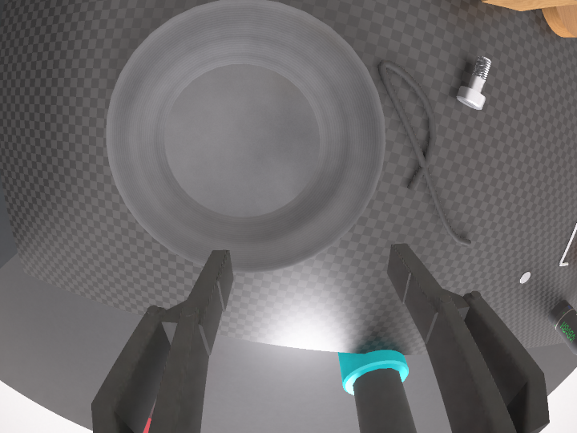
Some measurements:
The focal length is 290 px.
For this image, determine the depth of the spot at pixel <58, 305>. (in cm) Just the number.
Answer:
144.5
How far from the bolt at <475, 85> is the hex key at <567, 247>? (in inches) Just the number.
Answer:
11.1
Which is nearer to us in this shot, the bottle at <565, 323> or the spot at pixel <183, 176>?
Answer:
spot at pixel <183, 176>
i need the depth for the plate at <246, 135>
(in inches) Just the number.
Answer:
8.1
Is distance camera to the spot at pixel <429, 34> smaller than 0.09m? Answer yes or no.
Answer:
No
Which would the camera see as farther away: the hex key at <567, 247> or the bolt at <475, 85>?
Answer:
hex key
